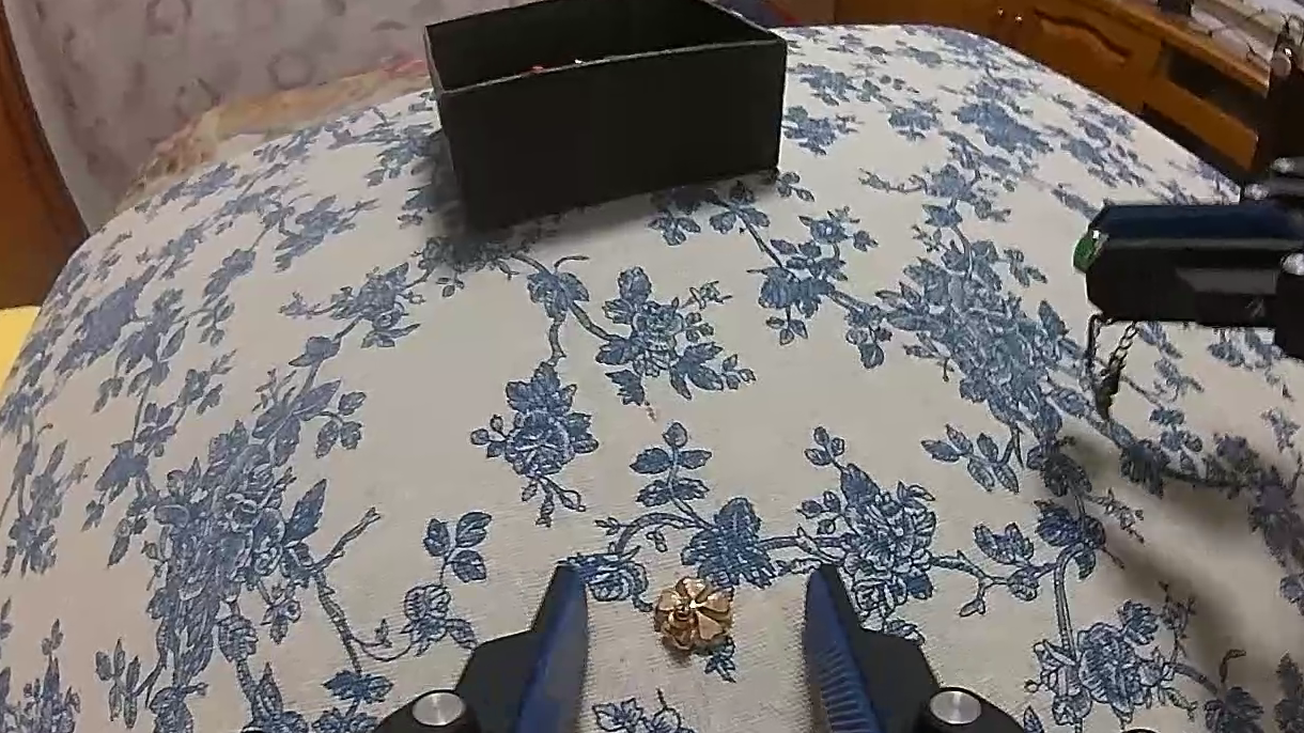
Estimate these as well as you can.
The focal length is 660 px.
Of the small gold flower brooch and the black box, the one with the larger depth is the black box.
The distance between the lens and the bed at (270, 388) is 7 inches.
